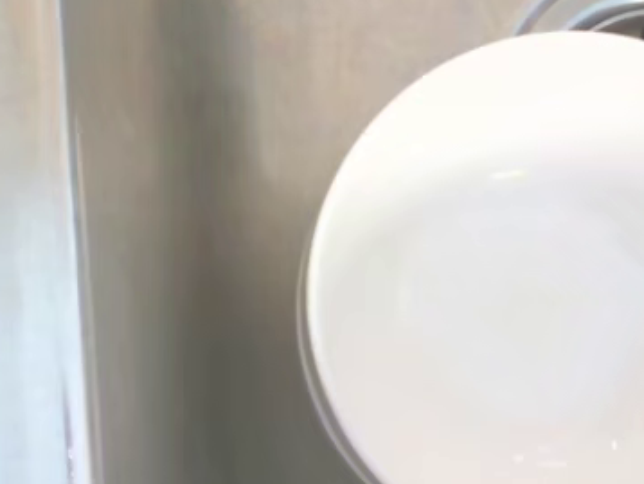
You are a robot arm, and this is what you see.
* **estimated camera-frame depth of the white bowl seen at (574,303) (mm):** 350
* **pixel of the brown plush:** Not in frame.
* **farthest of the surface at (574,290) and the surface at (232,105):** surface at (232,105)
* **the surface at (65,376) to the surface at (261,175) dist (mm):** 202
